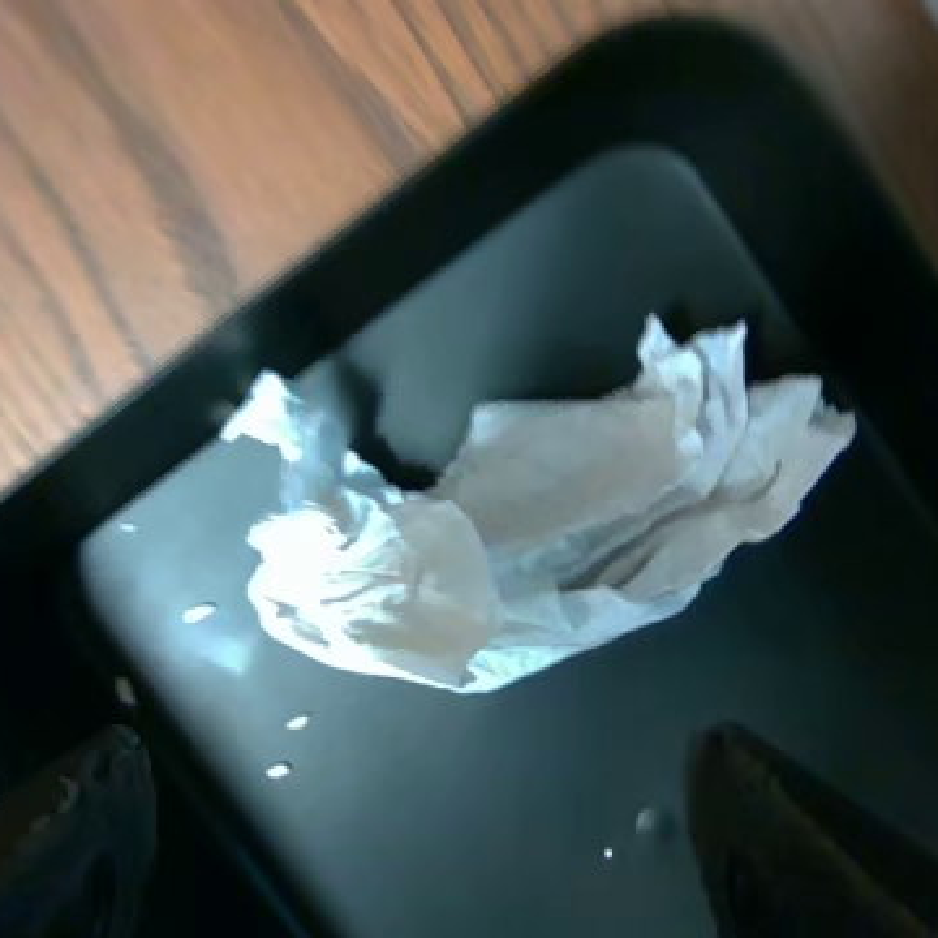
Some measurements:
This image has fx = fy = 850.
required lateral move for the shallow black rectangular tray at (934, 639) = Right.
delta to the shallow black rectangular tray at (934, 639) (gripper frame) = Right 10.9 cm, then down 3.5 cm, then forward 7.0 cm.
